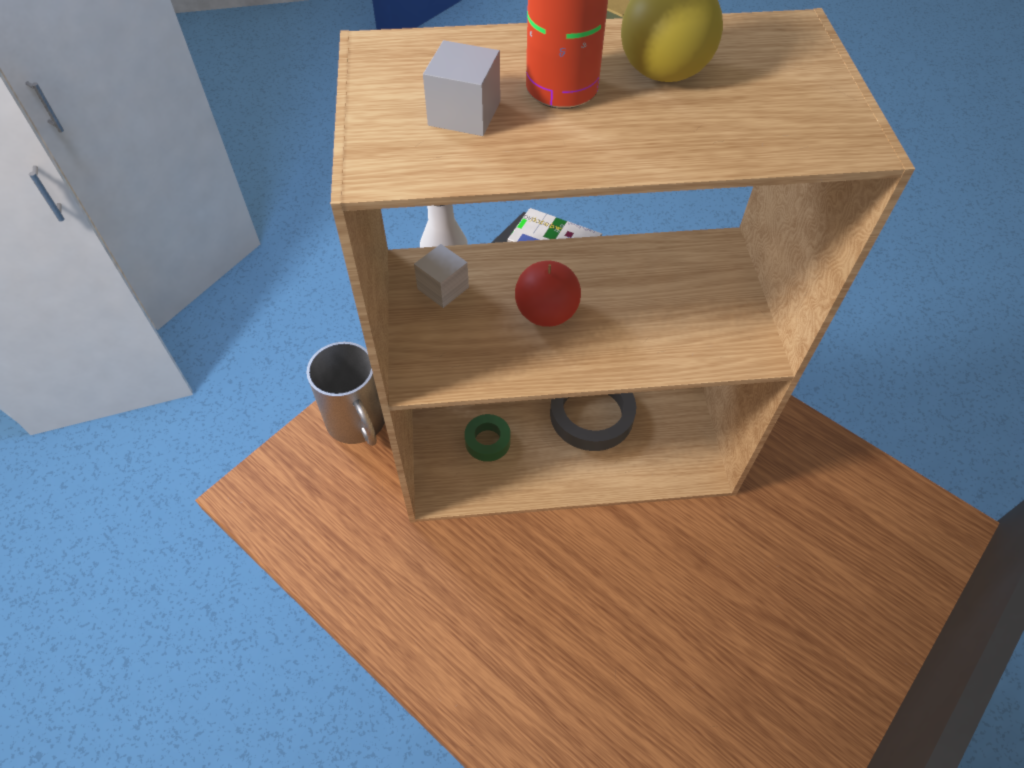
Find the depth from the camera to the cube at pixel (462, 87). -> 510 mm
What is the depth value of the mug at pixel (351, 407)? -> 900 mm
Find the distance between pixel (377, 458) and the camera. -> 954 mm
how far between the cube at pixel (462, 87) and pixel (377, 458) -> 546 mm
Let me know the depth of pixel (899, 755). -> 696 mm
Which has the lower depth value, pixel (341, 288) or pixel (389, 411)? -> pixel (389, 411)
